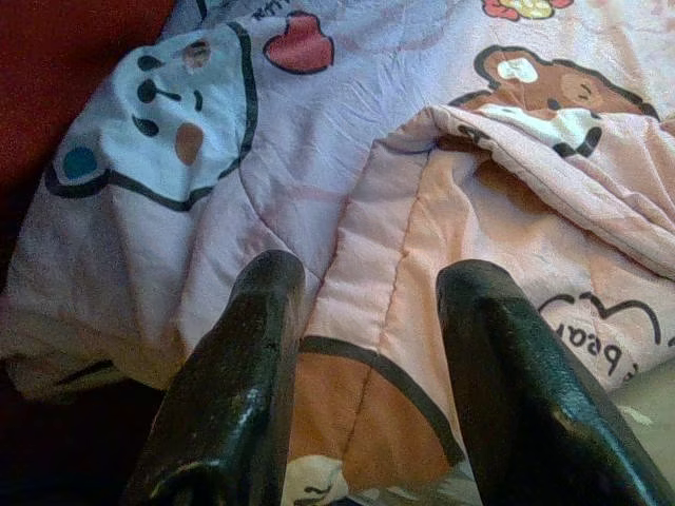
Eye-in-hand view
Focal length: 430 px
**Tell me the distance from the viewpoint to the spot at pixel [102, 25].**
33.6 cm.

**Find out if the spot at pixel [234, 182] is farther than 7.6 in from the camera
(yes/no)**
Yes.

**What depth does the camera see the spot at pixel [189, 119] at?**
34.4 cm.

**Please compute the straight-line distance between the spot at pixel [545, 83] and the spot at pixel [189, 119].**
33.7 cm.

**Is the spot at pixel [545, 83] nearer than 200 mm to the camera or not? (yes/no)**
No.

